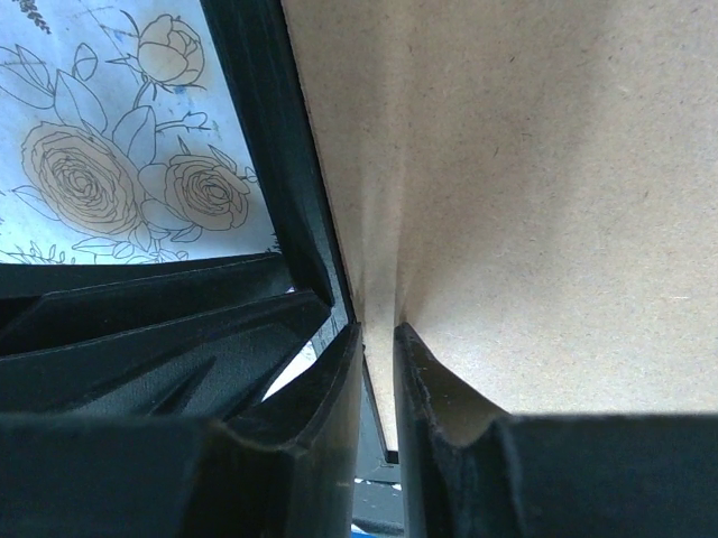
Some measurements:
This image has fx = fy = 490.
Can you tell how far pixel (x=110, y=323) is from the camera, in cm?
12.5
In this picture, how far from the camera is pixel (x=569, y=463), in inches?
1.2
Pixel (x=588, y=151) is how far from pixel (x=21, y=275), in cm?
13.4
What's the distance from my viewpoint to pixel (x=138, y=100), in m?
0.133
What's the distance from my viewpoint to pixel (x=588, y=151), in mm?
106
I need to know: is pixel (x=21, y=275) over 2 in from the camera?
Yes.
